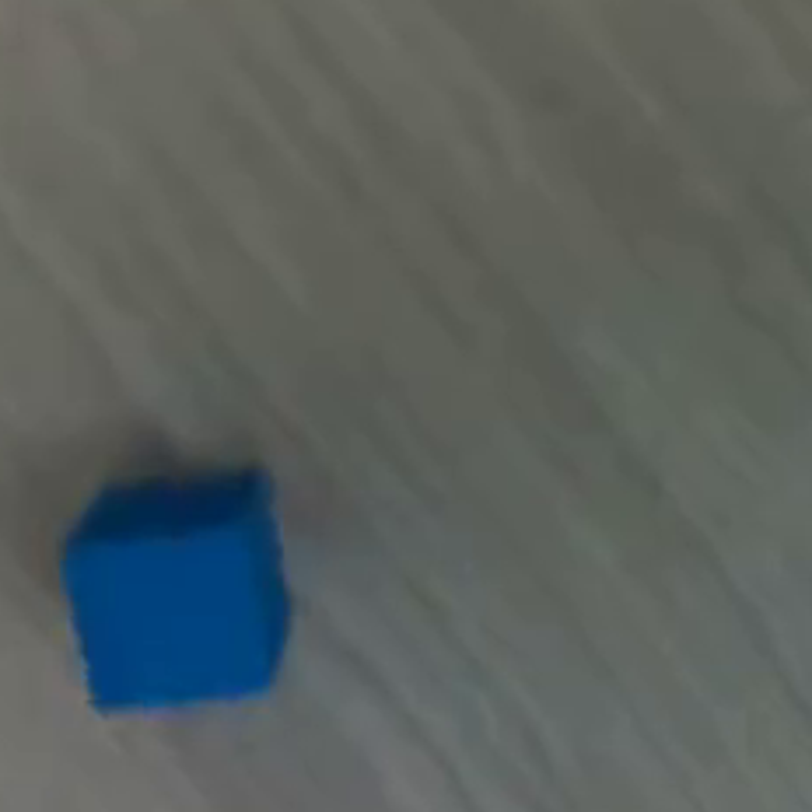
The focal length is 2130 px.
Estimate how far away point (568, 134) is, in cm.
30.1
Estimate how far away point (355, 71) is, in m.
0.299
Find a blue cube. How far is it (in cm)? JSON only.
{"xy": [176, 586], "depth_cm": 29.4}
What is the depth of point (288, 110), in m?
0.301
